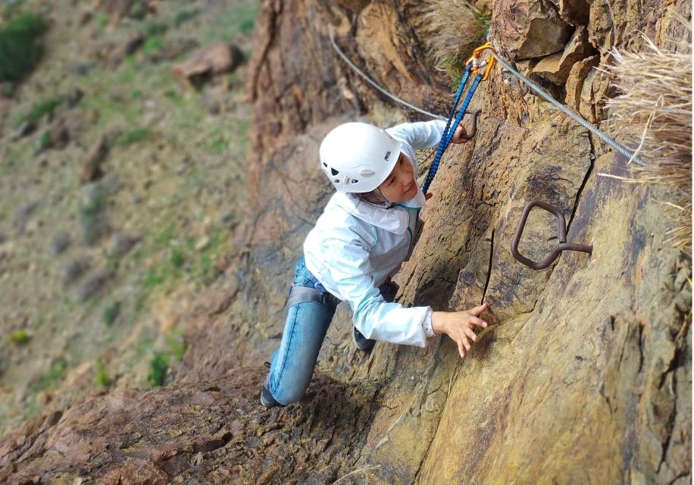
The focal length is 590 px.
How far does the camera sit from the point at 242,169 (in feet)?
39.3

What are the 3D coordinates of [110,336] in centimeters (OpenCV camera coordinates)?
(-414, 165, 1030)

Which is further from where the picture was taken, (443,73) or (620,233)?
(443,73)

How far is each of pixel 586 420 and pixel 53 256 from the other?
40.8ft

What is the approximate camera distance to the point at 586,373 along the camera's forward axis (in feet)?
8.21

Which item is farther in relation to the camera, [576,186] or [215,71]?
[215,71]

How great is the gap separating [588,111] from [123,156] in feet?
40.4

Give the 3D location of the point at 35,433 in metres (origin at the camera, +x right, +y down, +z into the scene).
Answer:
(-2.62, 1.61, 4.94)

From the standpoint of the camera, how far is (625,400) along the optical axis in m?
2.37

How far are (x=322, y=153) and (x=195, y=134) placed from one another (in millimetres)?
10780

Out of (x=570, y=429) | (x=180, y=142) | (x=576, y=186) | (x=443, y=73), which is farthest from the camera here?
(x=180, y=142)

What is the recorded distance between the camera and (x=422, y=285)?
4109 mm

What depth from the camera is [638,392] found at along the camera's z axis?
7.66 ft

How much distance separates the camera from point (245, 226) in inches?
324

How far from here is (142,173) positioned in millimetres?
13094

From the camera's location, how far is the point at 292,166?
762 cm

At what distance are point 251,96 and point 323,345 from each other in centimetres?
529

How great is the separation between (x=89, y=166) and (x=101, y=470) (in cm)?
1141

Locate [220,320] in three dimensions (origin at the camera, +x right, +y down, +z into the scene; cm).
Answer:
(-156, 96, 725)

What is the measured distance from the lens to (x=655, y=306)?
7.86ft

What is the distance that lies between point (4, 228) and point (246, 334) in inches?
394

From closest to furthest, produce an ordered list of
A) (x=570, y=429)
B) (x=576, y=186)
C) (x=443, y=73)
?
(x=570, y=429) < (x=576, y=186) < (x=443, y=73)
